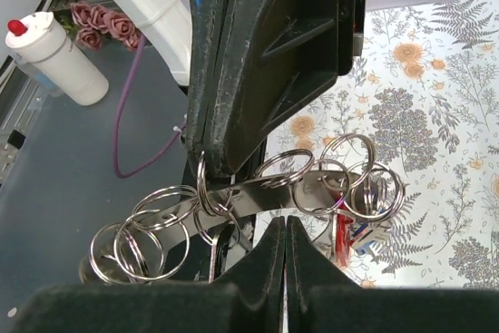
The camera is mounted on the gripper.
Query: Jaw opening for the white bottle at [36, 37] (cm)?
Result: 8
